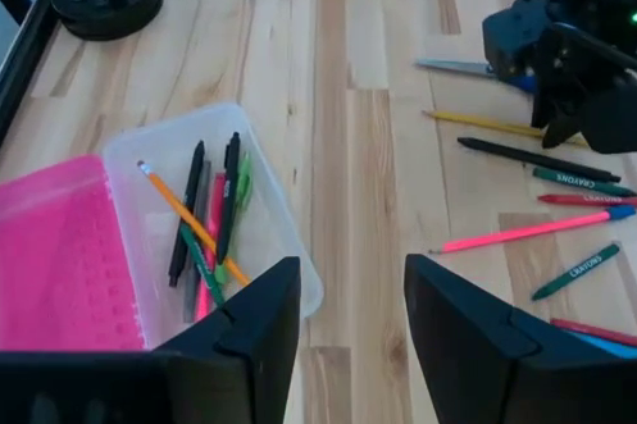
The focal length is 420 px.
Operator: If I flick the long pink pen at (614, 213) sideways toward whichever left-or-right border of the image is farthest, does it go left or right?
Robot: left
Operator: If a plate must go to the left of both the dark pencil at (472, 142) and the yellow pencil at (181, 210) in the image, which one must it go beside, the yellow pencil at (181, 210) or the dark pencil at (472, 142)?
Robot: the yellow pencil
Operator: To guide a person at the camera from the yellow pencil at (181, 210) to the dark pencil at (472, 142), do I say go right or left?
Robot: right
Operator: Which vertical edge of the frame is not the closest one to the red crayon at (579, 200), right or left?
Robot: left
